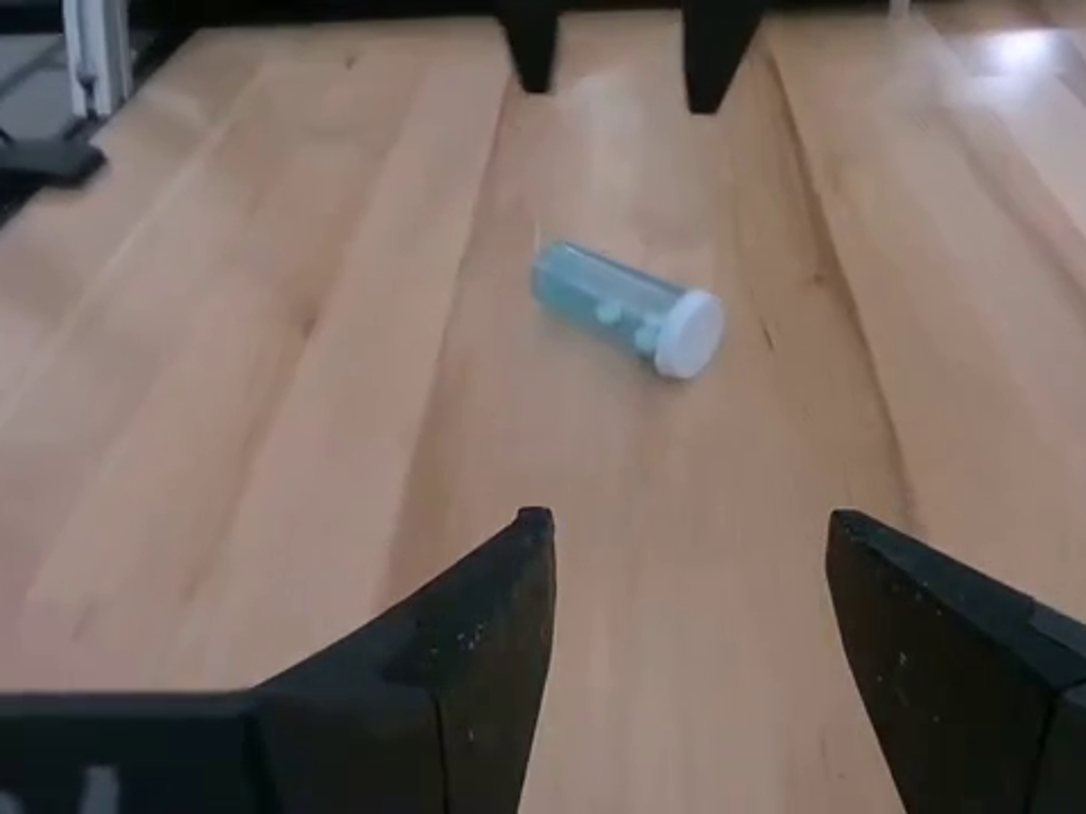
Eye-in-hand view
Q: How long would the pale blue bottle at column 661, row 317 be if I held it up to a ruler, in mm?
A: Estimated 65 millimetres.
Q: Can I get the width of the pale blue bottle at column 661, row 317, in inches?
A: Around 0.9 inches, I'd say.
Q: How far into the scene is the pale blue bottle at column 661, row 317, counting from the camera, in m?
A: Estimated at 0.215 metres.
